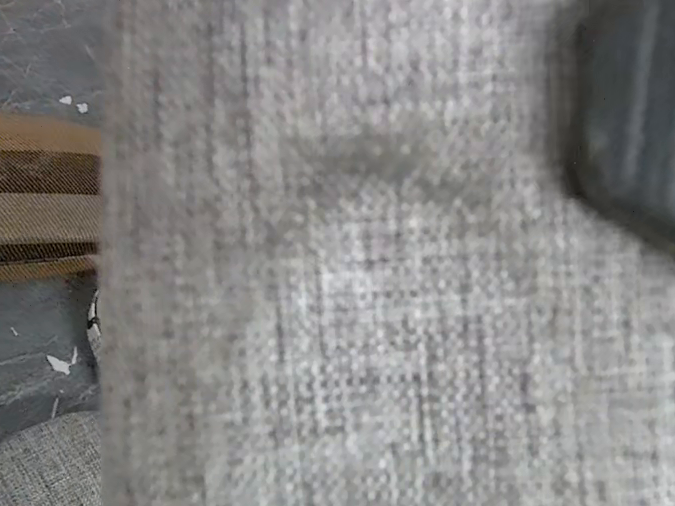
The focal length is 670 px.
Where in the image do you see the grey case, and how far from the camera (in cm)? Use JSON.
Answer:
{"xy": [416, 380], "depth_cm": 5.8}

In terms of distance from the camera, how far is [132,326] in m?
0.063

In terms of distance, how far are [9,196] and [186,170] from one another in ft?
0.755

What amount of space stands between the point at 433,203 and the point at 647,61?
2.0 centimetres

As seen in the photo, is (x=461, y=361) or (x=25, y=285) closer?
(x=461, y=361)

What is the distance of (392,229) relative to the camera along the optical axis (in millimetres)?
58

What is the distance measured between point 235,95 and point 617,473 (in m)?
0.046

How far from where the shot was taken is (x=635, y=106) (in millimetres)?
51

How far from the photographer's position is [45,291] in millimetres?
292

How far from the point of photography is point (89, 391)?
278mm

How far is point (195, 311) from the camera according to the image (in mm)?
61

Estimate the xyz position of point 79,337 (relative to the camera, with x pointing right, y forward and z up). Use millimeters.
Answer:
(-104, 288, -34)

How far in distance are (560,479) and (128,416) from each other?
39 mm

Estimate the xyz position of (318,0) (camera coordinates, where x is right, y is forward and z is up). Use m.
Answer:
(-0.001, 0.060, 0.020)

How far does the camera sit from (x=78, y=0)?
1.279 feet

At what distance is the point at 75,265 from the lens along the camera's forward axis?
0.287 m

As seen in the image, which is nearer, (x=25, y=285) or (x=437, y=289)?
(x=437, y=289)
